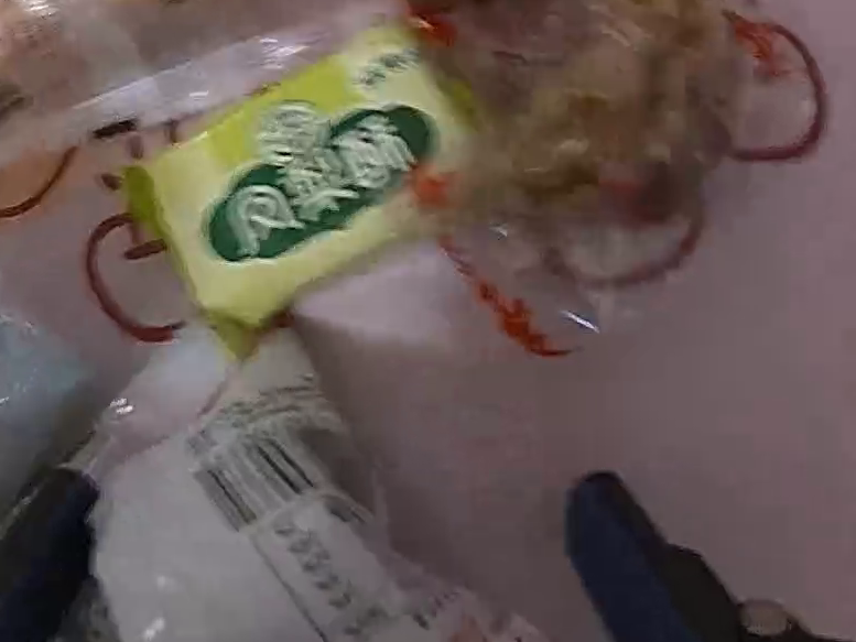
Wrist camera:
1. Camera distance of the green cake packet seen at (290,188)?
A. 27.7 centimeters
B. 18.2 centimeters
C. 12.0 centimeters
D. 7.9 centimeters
C
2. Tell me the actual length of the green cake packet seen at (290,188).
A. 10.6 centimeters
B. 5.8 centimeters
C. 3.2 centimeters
B
